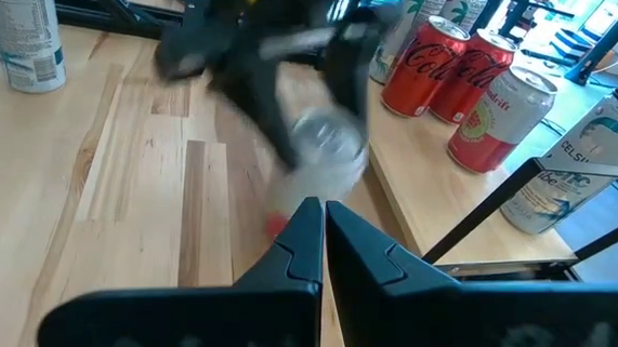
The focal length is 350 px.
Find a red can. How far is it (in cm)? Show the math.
Position in the image: (426, 64)
Edge pixels: (396, 111), (452, 23)
Size in the image = sqrt((452 - 396)^2 + (111 - 23)^2) = 104 px
Actual size: about 12.5 cm
Distance = focal length * actual size / size in the image = 350 * 12.5 / 104 = 42.1 cm
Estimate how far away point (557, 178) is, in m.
0.334
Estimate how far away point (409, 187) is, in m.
0.380
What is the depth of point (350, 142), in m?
0.239
